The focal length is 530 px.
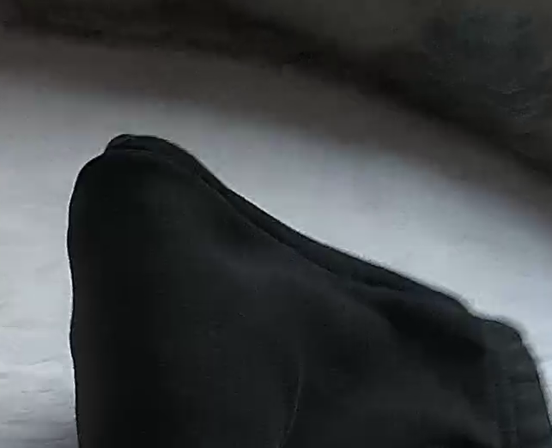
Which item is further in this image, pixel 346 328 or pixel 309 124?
pixel 309 124

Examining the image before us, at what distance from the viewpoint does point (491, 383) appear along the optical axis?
153mm

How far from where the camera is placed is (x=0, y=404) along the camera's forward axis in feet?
0.524

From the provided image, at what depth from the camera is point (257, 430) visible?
3.73 inches

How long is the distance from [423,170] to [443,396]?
0.250 m

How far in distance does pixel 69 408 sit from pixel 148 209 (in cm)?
10.8

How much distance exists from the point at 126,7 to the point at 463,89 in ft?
0.852

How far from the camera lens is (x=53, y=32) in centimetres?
31.2

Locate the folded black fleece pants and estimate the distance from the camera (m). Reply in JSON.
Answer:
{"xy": [215, 378], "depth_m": 0.093}

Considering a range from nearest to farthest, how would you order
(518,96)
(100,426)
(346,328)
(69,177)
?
(100,426), (346,328), (69,177), (518,96)

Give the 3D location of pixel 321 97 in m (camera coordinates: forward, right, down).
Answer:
(0.379, 0.034, -0.093)

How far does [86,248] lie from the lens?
10.1 cm

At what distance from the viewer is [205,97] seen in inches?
12.59

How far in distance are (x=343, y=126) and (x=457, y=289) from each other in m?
0.134

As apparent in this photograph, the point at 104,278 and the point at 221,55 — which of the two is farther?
the point at 221,55

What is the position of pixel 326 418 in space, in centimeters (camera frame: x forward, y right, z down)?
(13.3, 1.4, 5.1)

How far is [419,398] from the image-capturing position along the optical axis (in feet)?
0.478

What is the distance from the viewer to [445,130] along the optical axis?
43.9 centimetres
